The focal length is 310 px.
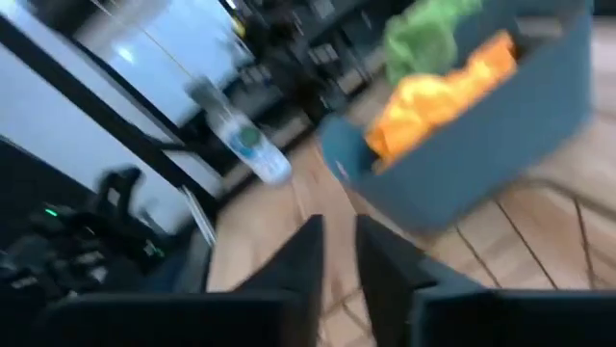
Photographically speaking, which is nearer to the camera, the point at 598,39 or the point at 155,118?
the point at 598,39

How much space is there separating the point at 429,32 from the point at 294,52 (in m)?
0.239

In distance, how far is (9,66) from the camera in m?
2.409

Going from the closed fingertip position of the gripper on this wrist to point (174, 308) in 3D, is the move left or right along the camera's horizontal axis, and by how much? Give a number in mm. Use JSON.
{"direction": "left", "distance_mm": 26}

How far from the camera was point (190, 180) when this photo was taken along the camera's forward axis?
0.764 m

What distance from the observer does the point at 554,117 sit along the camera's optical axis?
29.4 centimetres

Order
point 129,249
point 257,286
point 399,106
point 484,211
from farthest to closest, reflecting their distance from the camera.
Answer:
point 129,249, point 399,106, point 484,211, point 257,286

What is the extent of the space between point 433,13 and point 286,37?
10.02 inches

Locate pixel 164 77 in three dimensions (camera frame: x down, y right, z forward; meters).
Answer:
(-0.972, -1.519, 3.134)

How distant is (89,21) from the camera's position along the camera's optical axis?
9.298ft

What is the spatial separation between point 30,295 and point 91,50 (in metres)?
3.072

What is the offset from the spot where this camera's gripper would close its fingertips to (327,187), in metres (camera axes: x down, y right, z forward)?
(0.005, 0.013, 0.454)

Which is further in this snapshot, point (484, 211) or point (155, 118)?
point (155, 118)

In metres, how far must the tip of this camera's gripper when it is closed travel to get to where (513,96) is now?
0.242

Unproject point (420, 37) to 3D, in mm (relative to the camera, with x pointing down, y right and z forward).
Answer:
(-243, 187, 553)

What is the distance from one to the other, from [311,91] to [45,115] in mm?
2906

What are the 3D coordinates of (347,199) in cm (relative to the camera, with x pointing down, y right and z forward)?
(3.9, 5.3, 49.8)

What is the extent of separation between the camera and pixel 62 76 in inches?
24.17

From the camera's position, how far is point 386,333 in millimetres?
75

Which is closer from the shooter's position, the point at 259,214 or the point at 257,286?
the point at 257,286

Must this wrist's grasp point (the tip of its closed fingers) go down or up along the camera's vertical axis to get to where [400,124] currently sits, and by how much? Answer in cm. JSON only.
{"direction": "up", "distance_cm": 7.5}

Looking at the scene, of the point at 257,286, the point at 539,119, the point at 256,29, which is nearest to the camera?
the point at 257,286

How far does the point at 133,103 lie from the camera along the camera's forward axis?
3125 millimetres

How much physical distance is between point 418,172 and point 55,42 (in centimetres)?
358.9

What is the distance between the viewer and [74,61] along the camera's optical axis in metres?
2.802

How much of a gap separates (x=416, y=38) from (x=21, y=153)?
3.139 metres

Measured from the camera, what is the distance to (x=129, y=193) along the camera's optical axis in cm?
85.1
